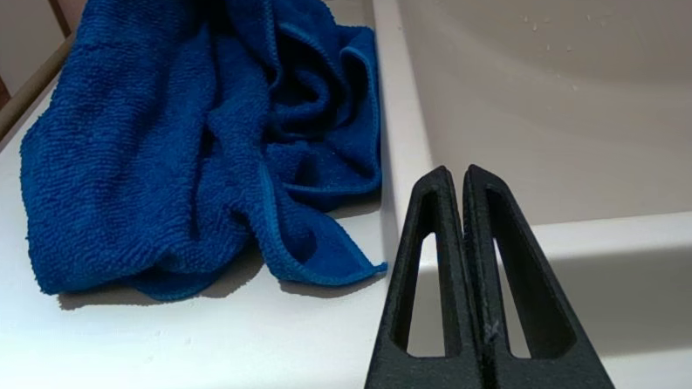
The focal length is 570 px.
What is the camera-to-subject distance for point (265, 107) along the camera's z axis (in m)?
0.274

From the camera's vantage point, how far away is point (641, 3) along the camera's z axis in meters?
0.446

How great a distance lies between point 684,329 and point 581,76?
13.18 inches

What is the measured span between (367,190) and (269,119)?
0.189 ft

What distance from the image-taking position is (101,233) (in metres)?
0.221

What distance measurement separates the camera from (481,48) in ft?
1.540

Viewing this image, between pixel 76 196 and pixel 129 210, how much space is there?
19 mm

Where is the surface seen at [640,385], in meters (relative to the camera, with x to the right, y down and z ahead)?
(0.099, 0.065, 0.179)

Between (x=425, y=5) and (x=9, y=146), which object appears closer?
(x=9, y=146)

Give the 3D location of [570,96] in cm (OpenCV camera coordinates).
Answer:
(18.9, -8.3, 46.0)

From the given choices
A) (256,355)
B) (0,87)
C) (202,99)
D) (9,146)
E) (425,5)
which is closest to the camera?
(256,355)

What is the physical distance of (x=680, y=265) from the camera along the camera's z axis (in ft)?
0.547

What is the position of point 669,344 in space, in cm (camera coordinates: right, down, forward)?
(11.5, 5.3, 18.8)

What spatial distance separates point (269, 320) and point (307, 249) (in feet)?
0.108

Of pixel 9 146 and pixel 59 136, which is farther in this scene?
pixel 9 146

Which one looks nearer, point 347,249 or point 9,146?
point 347,249

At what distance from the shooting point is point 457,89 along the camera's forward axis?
1.310ft

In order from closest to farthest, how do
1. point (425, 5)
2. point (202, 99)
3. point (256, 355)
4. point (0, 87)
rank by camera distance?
point (256, 355), point (202, 99), point (425, 5), point (0, 87)

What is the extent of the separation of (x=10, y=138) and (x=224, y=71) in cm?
13.7

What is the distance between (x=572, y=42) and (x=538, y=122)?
0.102 meters

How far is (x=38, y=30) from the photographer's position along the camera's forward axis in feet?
1.994

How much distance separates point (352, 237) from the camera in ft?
0.839

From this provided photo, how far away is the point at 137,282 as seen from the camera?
235mm
